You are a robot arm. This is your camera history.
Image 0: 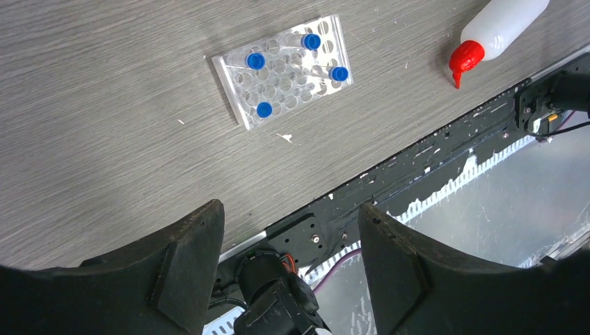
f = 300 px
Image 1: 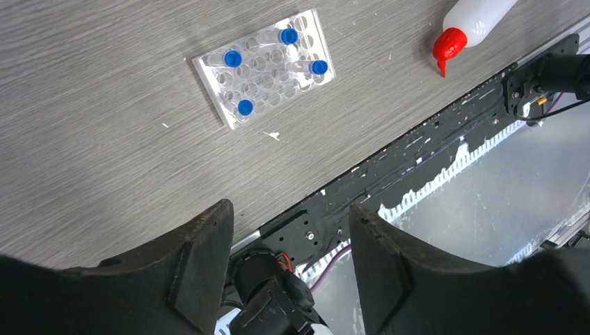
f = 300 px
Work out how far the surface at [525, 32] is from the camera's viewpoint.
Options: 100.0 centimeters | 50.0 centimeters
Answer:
50.0 centimeters
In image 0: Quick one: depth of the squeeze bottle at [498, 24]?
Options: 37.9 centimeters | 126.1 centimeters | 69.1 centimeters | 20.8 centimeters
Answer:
37.9 centimeters
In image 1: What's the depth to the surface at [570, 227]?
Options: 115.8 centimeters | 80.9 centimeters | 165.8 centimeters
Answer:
80.9 centimeters
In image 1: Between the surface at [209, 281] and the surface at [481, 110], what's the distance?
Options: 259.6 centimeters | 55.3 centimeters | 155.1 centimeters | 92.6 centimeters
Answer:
55.3 centimeters
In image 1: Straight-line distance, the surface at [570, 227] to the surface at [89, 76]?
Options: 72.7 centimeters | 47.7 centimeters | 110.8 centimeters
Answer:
110.8 centimeters
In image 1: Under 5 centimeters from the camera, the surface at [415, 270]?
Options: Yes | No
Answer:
No
